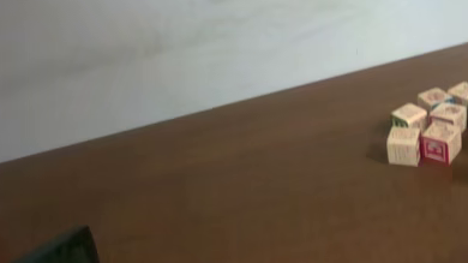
**Question:** How wide does the hand have to open to take the neighbour block at (405, 136)?
**Answer:** I'd put it at 3.3 centimetres.

